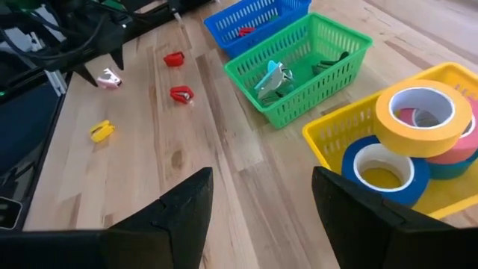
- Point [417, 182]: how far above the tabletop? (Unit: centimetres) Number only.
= 5.2
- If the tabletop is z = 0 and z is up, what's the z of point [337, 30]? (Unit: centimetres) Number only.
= 5.1
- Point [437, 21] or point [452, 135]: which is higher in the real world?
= point [452, 135]
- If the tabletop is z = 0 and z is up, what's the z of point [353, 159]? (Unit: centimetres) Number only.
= 5.3
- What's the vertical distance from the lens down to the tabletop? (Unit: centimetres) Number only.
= 24.6
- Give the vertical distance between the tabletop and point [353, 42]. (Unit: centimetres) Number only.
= 4.8
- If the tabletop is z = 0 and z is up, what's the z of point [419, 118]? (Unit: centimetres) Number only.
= 4.9
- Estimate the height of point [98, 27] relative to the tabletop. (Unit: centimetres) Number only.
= 12.4
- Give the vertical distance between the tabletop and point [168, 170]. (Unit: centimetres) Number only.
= 0.0
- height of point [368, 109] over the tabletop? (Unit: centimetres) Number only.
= 4.5
